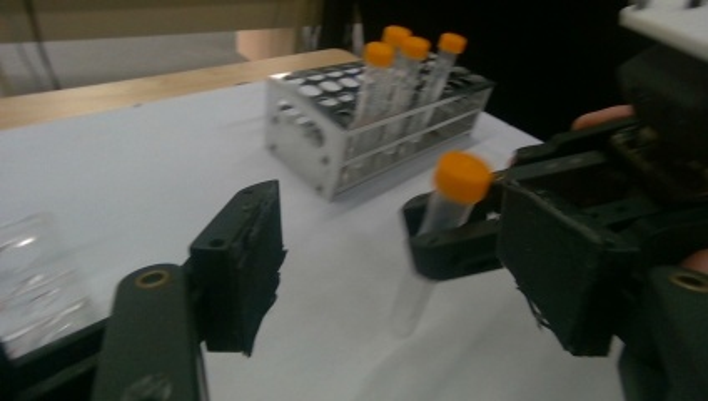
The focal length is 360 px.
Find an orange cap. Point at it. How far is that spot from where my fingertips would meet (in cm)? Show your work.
Where the fingertips would meet: at (386, 207), depth ≈ 11.2 cm
Orange cap: at (463, 172), depth ≈ 13.8 cm
Ahead = object depth - fingertip depth = 13.8 - 11.2 = 2.6 cm
Right of the fingertips ≈ 3.2 cm
Down from the fingertips ≈ -1.2 cm
Straight-line distance = √(ahead² + right² + down²) = √(2.6² + 3.2² + (-1.2)²) = 4.3 cm
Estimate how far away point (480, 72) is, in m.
1.128
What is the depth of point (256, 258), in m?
0.082
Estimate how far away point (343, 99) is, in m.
0.310
